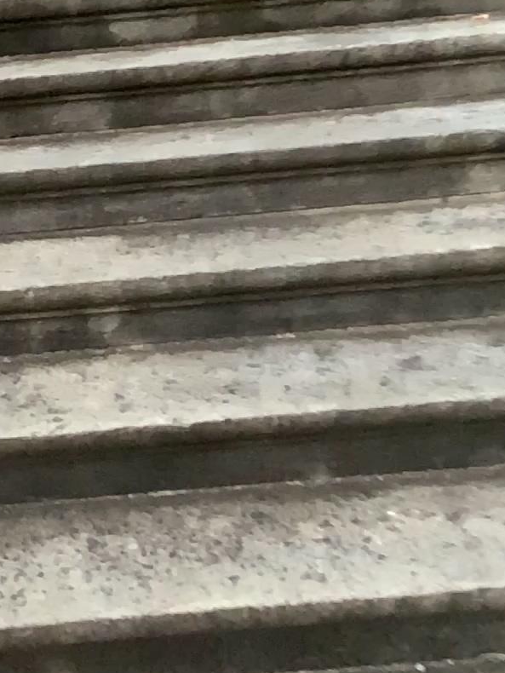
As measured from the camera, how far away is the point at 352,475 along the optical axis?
213 centimetres

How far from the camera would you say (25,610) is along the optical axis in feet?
5.95

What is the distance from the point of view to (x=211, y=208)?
2542 millimetres

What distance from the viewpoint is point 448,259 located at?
2406 mm

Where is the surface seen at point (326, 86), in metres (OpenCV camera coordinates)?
(0.16, -0.53, 2.89)

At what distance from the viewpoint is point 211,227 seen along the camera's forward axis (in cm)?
246

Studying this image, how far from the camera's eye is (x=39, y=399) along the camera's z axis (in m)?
2.14

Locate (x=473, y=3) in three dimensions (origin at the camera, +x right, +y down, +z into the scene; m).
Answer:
(0.50, -0.76, 3.13)

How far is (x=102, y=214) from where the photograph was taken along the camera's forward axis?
2539mm

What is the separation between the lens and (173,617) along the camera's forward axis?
5.97 feet

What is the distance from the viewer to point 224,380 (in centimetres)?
218

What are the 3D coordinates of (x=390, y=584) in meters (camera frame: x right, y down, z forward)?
(0.18, 0.33, 1.85)
